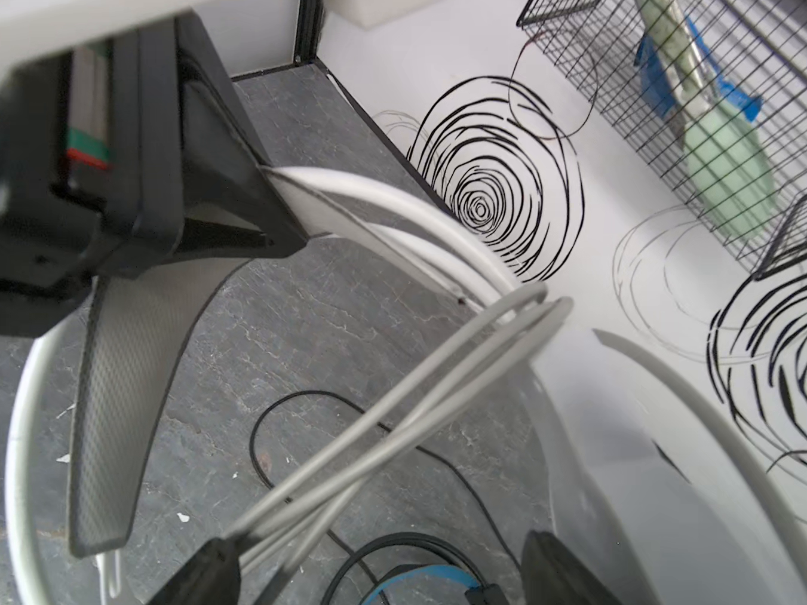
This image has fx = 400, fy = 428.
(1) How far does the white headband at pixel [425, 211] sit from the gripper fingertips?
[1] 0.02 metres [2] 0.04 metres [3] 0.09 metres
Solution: 3
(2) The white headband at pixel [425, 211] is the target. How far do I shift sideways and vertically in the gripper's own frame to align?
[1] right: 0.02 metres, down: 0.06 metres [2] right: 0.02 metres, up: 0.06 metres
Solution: 2
